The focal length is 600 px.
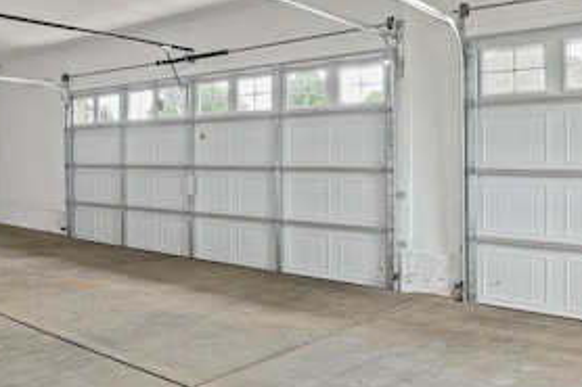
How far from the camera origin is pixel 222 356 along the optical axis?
3898 mm

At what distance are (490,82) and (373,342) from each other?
2699mm

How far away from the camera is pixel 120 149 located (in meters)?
8.53

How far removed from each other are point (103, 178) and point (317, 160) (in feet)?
12.0

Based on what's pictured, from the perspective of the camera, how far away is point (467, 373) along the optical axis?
3963 millimetres

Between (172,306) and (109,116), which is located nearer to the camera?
(172,306)

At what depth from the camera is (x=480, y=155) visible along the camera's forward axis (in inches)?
233

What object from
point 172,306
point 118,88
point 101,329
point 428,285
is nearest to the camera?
point 101,329

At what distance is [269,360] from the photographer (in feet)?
12.8

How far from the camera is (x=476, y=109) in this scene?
19.3ft

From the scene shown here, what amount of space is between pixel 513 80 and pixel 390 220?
5.42 feet

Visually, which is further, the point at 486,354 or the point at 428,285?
the point at 428,285

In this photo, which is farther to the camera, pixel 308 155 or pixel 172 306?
pixel 308 155

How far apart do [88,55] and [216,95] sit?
8.85 feet

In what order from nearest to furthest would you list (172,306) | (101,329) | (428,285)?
(101,329) < (172,306) < (428,285)

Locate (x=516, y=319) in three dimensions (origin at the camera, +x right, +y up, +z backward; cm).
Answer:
(171, -100, -545)

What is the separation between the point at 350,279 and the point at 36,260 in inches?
146

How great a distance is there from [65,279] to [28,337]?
2.10 m

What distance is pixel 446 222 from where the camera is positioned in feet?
20.0

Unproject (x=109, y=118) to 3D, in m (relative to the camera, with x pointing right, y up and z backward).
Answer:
(-2.76, 1.15, -8.75)

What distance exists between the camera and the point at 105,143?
8712mm

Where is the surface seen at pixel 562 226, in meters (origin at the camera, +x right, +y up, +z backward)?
(2.12, -0.26, -5.63)

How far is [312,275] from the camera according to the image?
687cm
